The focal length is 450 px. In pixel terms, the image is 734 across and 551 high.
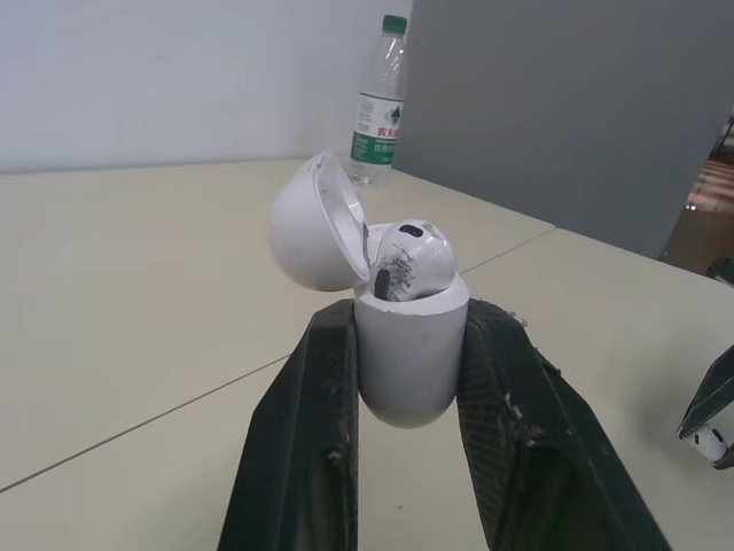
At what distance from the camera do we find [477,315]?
0.079m

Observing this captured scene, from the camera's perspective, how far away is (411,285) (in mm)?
75

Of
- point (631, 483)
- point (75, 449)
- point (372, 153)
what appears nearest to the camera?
point (631, 483)

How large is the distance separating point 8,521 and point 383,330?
0.177 meters

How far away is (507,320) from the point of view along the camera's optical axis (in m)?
0.077

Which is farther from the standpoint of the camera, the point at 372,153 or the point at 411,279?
the point at 372,153

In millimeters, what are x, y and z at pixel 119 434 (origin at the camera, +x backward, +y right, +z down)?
(-203, -114, 73)

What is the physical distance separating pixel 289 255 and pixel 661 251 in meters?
0.826

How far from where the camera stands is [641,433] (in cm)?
25.6

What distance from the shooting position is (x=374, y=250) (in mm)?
78

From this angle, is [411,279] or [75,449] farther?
[75,449]

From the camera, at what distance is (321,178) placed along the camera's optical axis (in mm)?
77

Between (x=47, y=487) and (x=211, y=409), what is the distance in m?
0.071

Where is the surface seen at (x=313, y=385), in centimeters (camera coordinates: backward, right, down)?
(-6.5, -0.8, 1.6)

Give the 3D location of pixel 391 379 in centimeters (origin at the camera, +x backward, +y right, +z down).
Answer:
(-7.8, 0.4, 1.8)

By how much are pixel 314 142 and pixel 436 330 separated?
762 millimetres

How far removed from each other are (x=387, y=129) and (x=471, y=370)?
2.054ft

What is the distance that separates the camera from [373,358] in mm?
78

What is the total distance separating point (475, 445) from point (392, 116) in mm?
636

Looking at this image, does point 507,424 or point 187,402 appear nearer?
point 507,424

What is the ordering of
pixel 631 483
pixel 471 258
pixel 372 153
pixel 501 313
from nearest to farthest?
pixel 631 483, pixel 501 313, pixel 471 258, pixel 372 153

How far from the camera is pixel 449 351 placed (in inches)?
3.04

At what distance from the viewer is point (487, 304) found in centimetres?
8.3
